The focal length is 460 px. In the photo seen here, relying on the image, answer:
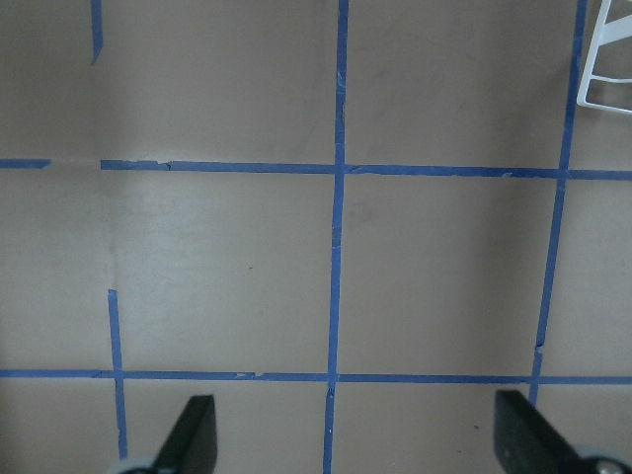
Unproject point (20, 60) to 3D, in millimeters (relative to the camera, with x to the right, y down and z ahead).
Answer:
(-301, -178, 460)

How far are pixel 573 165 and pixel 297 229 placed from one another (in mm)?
301

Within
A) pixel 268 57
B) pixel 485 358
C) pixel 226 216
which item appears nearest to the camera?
pixel 268 57

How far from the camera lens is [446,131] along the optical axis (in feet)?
1.572

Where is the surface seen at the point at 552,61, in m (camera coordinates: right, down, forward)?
(0.239, -0.179, 0.467)

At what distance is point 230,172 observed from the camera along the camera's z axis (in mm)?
485

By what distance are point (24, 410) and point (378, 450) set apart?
42.0 cm

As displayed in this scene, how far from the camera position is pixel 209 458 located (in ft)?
0.452

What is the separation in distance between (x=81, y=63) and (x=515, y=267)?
505 mm

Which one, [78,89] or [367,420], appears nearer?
[78,89]

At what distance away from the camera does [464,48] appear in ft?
1.521

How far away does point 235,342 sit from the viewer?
52.1 cm

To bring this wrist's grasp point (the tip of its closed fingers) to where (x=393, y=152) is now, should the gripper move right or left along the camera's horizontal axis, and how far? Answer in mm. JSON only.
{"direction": "right", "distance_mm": 68}

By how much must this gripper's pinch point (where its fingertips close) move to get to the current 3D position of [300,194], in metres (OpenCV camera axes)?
(-0.030, -0.104, 0.330)

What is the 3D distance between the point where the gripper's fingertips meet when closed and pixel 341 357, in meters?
0.375

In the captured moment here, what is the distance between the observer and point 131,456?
54.8cm

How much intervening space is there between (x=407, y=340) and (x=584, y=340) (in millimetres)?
204

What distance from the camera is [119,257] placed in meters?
0.501

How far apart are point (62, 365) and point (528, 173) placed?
0.561 meters

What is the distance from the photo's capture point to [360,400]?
53.7 centimetres

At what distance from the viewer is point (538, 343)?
526mm

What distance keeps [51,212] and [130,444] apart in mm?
285

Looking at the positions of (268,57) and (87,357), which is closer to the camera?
(268,57)

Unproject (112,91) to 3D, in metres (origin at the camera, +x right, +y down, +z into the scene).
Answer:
(-0.210, -0.149, 0.467)

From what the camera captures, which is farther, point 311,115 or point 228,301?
point 228,301

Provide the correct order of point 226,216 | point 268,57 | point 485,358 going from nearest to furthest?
point 268,57, point 226,216, point 485,358

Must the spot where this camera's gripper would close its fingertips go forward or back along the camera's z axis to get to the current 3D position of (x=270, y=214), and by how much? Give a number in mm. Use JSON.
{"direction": "forward", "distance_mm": 334}
